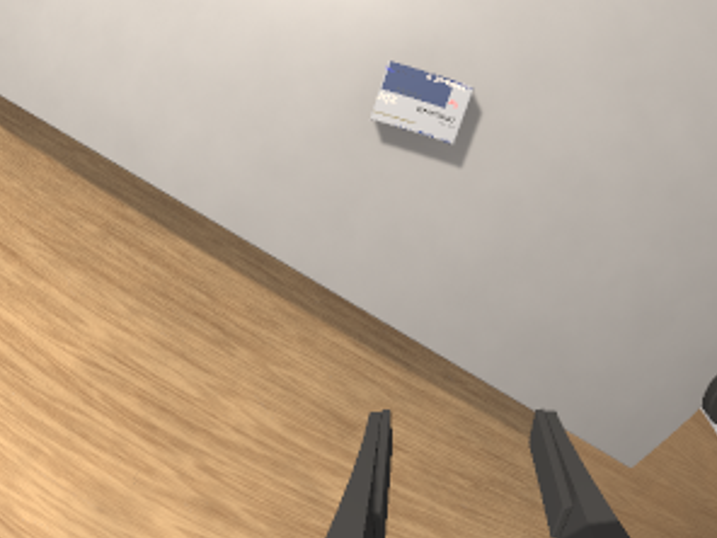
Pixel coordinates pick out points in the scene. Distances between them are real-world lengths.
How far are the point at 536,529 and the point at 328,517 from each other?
12.06 inches

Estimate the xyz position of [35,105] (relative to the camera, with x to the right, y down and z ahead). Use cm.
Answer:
(-36.7, -19.8, 38.8)

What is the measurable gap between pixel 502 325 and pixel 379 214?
16.4 cm

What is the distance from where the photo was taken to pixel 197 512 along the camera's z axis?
0.29 metres

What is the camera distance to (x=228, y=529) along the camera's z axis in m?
0.30

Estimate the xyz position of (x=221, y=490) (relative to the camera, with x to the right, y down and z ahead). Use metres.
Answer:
(-0.120, 0.179, 0.324)

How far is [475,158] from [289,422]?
0.31 meters

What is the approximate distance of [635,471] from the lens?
147.2 centimetres

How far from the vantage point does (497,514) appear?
0.46m

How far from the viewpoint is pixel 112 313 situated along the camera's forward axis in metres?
0.42

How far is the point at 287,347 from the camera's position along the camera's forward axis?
1.736 ft

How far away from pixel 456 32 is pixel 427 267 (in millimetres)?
212

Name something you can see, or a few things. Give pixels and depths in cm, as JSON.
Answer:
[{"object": "box", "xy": [422, 102], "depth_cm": 32.6}]

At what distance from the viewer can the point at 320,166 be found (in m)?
0.38

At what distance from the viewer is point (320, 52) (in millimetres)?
345

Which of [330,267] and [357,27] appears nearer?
[357,27]
